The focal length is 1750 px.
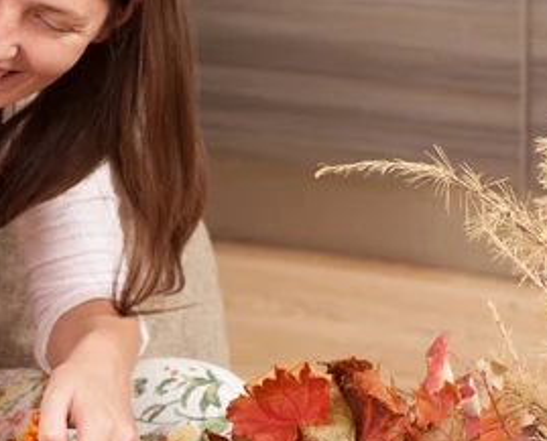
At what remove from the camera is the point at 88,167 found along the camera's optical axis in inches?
70.5

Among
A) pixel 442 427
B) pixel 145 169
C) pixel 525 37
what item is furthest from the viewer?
pixel 525 37

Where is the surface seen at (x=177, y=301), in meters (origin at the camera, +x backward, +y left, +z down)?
(-2.29, 0.13, 0.11)

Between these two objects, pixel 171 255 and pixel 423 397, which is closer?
pixel 423 397

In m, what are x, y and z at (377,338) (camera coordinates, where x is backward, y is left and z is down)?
(-3.26, -0.19, 0.22)

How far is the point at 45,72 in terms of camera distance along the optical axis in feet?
5.37

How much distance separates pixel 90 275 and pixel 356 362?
44 centimetres

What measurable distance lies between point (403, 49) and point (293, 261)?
520 millimetres

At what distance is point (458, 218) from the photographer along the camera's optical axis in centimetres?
351

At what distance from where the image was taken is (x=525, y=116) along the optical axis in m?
3.32

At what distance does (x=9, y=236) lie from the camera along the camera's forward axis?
2.18m

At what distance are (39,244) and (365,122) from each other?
1.66m

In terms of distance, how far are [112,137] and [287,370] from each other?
371mm

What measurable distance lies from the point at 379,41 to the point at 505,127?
0.30 metres

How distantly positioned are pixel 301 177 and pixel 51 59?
2.05 m

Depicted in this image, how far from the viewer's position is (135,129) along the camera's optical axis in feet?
5.77

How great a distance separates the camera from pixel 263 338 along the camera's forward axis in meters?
3.27

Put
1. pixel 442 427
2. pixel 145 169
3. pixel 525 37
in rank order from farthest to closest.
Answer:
pixel 525 37 → pixel 145 169 → pixel 442 427

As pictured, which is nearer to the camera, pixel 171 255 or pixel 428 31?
pixel 171 255

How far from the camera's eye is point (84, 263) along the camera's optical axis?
1860 millimetres

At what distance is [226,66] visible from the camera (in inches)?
142

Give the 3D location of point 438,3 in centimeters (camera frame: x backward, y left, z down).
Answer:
(-334, -31, -41)

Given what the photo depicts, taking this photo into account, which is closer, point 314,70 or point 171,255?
point 171,255
